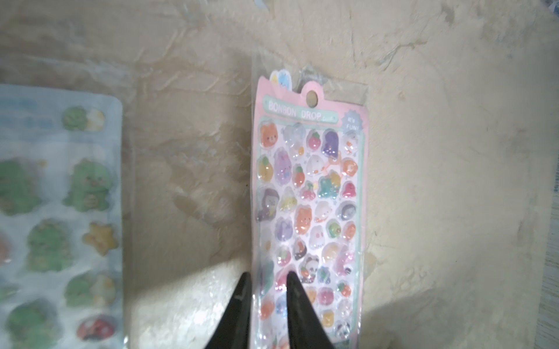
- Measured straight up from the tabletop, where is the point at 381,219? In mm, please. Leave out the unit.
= 0
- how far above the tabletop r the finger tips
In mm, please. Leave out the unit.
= 20
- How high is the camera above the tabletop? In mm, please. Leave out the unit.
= 102
